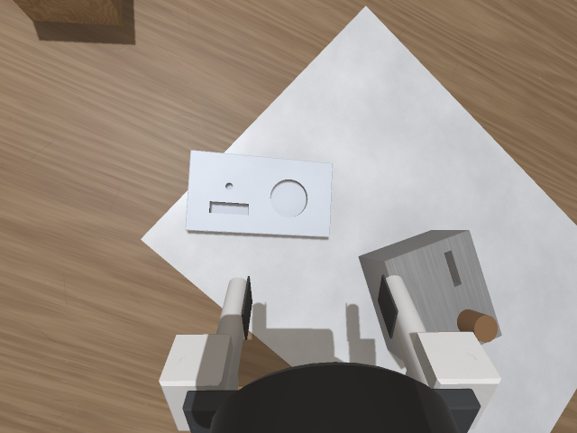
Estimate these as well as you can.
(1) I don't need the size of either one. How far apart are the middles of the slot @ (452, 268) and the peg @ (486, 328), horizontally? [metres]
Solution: 0.04
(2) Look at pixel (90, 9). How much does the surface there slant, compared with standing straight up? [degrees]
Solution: 0
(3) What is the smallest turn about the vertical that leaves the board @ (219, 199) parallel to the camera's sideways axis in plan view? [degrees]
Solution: 3
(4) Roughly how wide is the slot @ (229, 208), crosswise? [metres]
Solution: 0.01
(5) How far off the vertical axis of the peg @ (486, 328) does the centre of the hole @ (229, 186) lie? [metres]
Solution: 0.20
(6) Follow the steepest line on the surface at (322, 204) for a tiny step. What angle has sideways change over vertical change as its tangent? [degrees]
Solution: 90
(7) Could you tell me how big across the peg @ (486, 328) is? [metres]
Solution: 0.02
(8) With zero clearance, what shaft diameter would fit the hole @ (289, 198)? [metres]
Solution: 0.03
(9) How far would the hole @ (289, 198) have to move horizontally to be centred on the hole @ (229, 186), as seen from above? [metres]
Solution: 0.05
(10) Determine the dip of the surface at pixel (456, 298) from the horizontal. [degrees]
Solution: 0
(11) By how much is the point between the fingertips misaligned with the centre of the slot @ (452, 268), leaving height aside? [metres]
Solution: 0.12
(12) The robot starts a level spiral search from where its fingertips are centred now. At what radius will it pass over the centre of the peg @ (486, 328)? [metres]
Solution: 0.14
